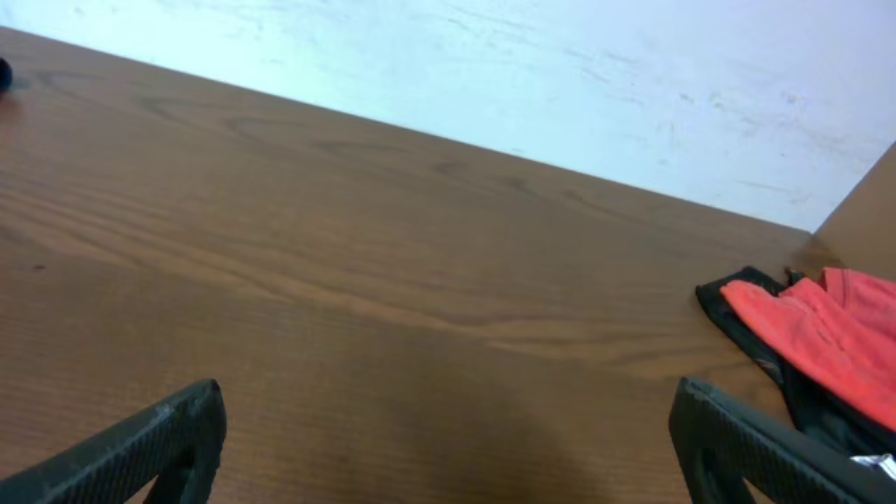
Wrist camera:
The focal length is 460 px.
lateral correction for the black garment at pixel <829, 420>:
Right.
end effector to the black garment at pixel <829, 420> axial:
18.6 cm.
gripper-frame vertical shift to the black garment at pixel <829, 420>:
18.7 cm down.
